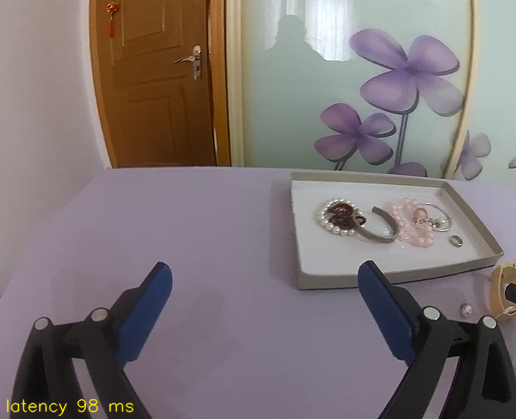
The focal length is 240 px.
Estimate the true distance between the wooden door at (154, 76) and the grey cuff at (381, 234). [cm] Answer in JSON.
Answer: {"answer_cm": 132.1}
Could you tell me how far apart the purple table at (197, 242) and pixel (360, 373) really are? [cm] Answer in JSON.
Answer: {"answer_cm": 22.1}
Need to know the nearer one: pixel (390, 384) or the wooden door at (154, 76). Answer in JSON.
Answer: {"answer": "pixel (390, 384)"}
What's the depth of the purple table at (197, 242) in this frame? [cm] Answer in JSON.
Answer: {"answer_cm": 27.4}
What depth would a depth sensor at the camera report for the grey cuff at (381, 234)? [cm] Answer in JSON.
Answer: {"answer_cm": 27.4}
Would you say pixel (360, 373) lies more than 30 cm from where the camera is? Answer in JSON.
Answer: {"answer": false}
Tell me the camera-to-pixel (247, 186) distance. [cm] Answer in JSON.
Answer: {"answer_cm": 37.2}
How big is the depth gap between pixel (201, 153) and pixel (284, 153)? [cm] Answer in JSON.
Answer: {"answer_cm": 56.8}
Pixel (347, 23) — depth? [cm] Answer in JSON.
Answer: {"answer_cm": 47.9}
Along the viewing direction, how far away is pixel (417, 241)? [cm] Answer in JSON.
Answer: {"answer_cm": 25.4}
